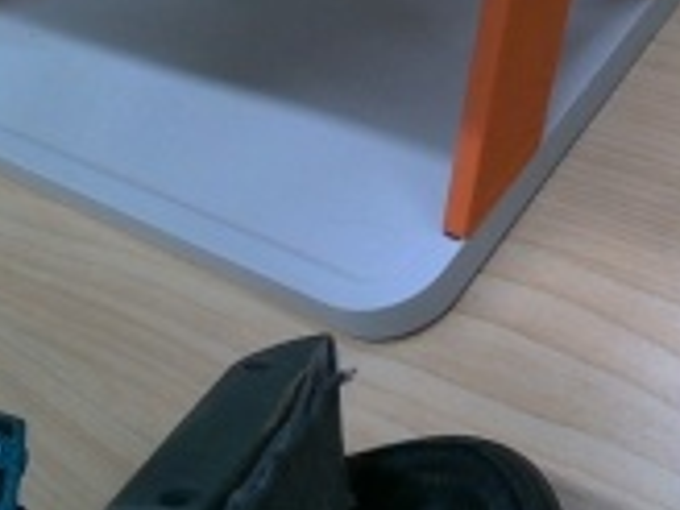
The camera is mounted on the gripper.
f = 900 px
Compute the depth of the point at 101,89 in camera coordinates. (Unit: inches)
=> About 12.6 inches.
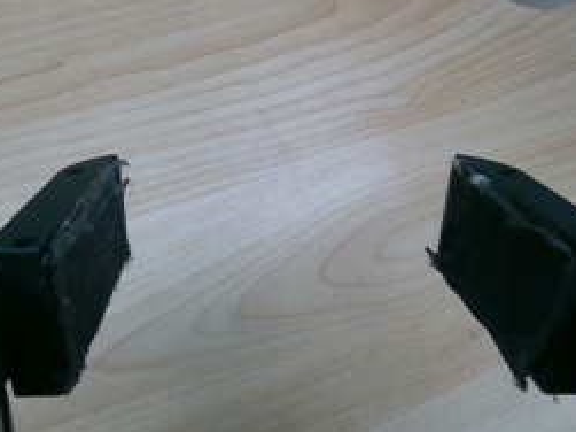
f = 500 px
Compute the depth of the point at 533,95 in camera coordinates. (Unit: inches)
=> About 8.7 inches.
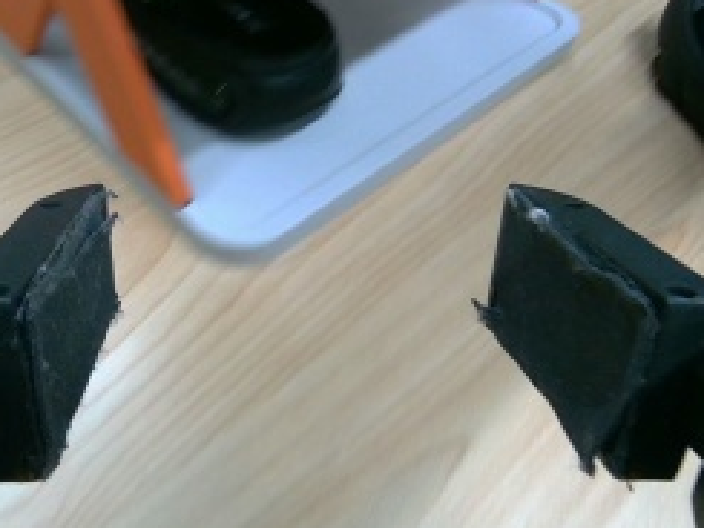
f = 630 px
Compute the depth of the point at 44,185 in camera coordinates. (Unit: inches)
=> About 8.8 inches.
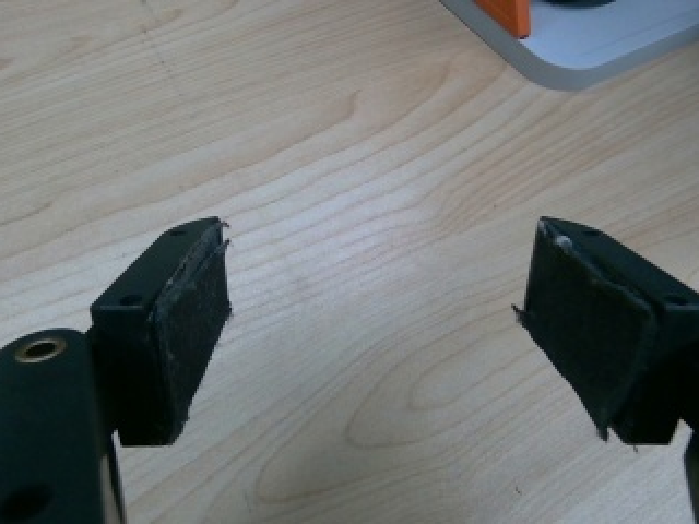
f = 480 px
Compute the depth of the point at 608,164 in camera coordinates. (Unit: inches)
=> About 7.9 inches.
